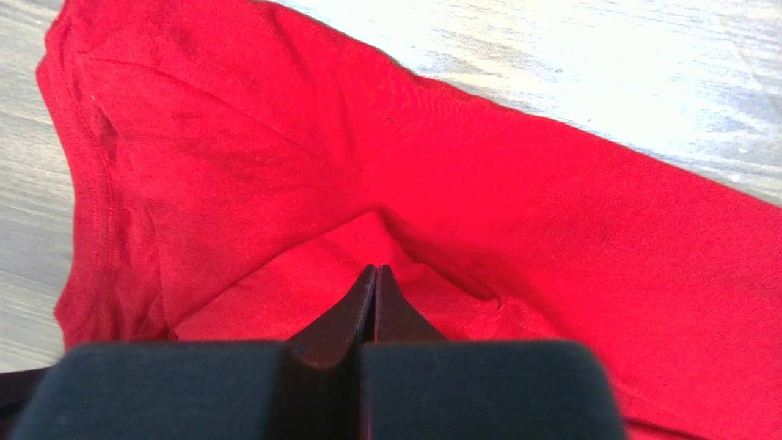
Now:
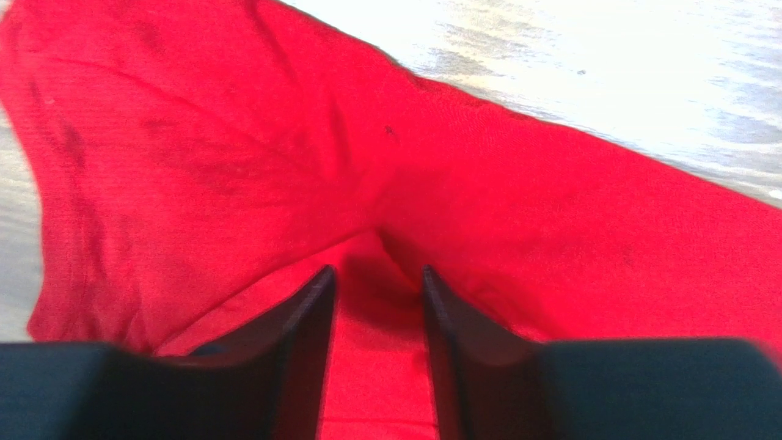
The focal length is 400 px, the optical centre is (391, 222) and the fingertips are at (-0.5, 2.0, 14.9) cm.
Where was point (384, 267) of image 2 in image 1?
[387, 245]
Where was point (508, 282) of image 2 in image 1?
[498, 259]
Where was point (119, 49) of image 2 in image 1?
[157, 51]
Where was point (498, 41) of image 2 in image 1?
[486, 44]
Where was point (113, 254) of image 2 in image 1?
[138, 240]
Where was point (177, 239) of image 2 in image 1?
[198, 224]
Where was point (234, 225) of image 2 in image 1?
[251, 209]
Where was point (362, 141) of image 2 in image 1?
[367, 131]
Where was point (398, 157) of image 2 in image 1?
[398, 145]
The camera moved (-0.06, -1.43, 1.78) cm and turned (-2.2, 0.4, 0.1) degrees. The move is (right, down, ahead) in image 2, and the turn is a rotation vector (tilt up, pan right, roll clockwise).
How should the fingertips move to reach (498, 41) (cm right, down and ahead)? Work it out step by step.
Same point in image 1: (486, 44)
Lens distortion: small
Corrected for the turn = (486, 44) rotated by (2.2, -0.4, -0.1) degrees = (484, 25)
Parallax in y = 25 - 41 = -16 px
Pixels from centre = 25 - 222 = -197 px
Depth = (focal length * move down - pixels from centre * move ahead) / parallax = (400 * (-1.43) - (-197) * 1.78) / (-16) = (-572 - (-350.66)) / (-16) = -221.34 / (-16) = 13.8 cm
Right of the camera = (x - centre x) * depth / focal length = (498 - 391) * 13.8 / 400 = 3.7 cm
Down from the camera = (y - centre y) * depth / focal length = (41 - 222) * 13.8 / 400 = -6.2 cm
From the fingertips = (right, down, depth) - fingertips = (3.7, -6.2, 13.8) - (-0.5, 2.0, 14.9) = (4.2, -8.2, -1.1) cm
Between the fingers? no
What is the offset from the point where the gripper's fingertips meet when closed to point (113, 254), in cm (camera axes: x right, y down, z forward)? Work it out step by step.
Same point in image 1: (138, 240)
Lens distortion: small
Corrected for the turn = (138, 240) rotated by (2.2, -0.4, -0.1) degrees = (134, 225)
Parallax in y = 225 - 254 = -29 px
Pixels from centre = 225 - 222 = 3 px
Depth = (focal length * move down - pixels from centre * move ahead) / parallax = (400 * (-1.43) - 3 * 1.78) / (-29) = (-572 - 5.34) / (-29) = -577.34 / (-29) = 19.9 cm
Right of the camera ≈ -14.0 cm
Down from the camera ≈ 1.6 cm
From the fingertips = (right, down, depth) - fingertips = (-14.0, 1.6, 19.9) - (-0.5, 2.0, 14.9) = (-13.5, -0.4, 5.0) cm
Between the fingers? no
